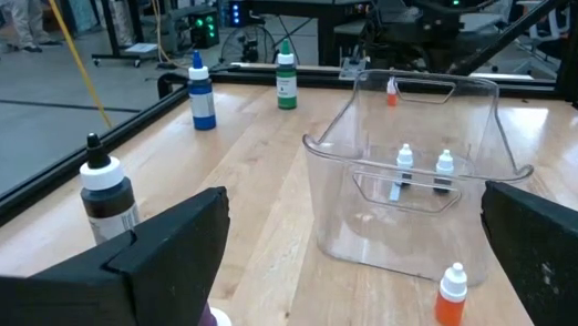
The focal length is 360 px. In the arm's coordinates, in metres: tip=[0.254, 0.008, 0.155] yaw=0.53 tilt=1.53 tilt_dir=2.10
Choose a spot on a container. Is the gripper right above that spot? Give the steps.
Container: at (413, 235)
Spot straight below the gripper: below the image
Gap right in the image ≈ 0.064 m
Gap up in the image ≈ 0.134 m
Image right, in the arm's axes = (cos(yaw), sin(yaw)) = (cos(0.53), sin(0.53)) = (0.863, 0.506)
Image up, in the arm's axes = (-sin(yaw), cos(yaw)) = (-0.506, 0.863)
Move = gap right × image right + gap up × image up = 0.064 × (0.863, 0.506) + 0.134 × (-0.506, 0.863) = (-0.013, 0.148) m
Goal = tip + move = (0.254, 0.008) + (-0.013, 0.148) = (0.241, 0.156) m
Length of the move = √((-0.013)² + 0.148²) = 0.149 m
Lined up (within 0.02 m)? 0.149 ≥ 0.02, so no
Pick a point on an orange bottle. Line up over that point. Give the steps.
Orange bottle: at (453, 283)
Spot straight below the gripper: below the image
Gap right in the image ≈ 0.080 m
Gap up in the image ≈ 0.084 m
Image right, in the arm's axes = (cos(yaw), sin(yaw)) = (cos(0.53), sin(0.53)) = (0.863, 0.506)
Image up, in the arm's axes = (-sin(yaw), cos(yaw)) = (-0.506, 0.863)
Move = gap right × image right + gap up × image up = 0.080 × (0.863, 0.506) + 0.084 × (-0.506, 0.863) = (0.027, 0.113) m
Goal = tip + move = (0.254, 0.008) + (0.027, 0.113) = (0.281, 0.121) m
Length of the move = √(0.027² + 0.113²) = 0.116 m
Lined up already (within 0.02 m)? 0.116 ≥ 0.02, so no
